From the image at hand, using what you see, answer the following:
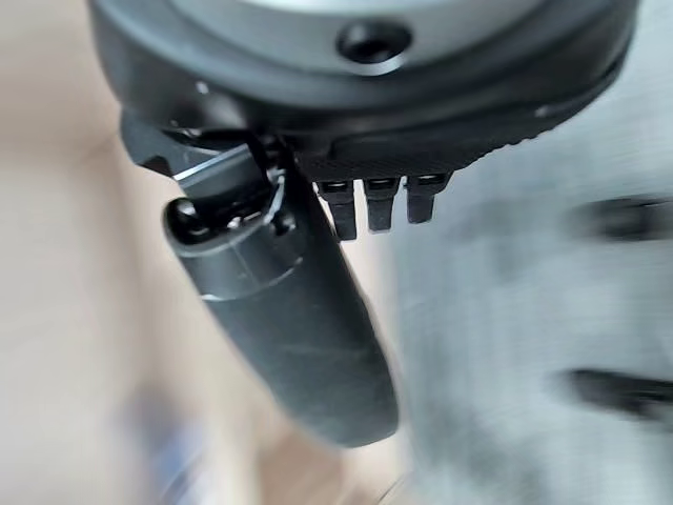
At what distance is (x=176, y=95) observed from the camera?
0.161ft

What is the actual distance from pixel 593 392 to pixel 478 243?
30.8cm

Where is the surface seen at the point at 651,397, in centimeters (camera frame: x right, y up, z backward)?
(48.2, -20.6, -47.8)

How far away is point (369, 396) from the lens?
9.6 centimetres

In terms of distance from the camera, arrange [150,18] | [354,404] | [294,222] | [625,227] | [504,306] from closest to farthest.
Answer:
1. [150,18]
2. [294,222]
3. [354,404]
4. [625,227]
5. [504,306]

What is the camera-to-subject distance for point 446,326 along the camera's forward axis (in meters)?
0.67

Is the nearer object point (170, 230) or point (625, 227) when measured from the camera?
point (170, 230)

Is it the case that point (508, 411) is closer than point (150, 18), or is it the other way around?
point (150, 18)

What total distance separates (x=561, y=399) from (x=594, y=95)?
669mm

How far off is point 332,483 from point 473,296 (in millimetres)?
568

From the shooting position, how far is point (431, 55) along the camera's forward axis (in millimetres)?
45

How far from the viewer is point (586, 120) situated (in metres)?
0.51

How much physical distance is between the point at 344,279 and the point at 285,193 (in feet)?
0.09

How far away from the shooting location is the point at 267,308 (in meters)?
0.07

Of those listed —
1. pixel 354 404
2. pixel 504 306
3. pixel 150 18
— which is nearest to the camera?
pixel 150 18

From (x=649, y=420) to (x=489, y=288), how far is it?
0.30m

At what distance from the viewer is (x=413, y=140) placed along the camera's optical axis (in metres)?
0.06

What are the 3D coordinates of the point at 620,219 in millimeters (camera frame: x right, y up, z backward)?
(438, 66, -487)

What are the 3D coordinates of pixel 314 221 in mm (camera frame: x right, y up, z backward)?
(-5, 9, -70)

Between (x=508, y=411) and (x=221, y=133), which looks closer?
(x=221, y=133)

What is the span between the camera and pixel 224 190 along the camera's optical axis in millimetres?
60

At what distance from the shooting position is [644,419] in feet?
1.59
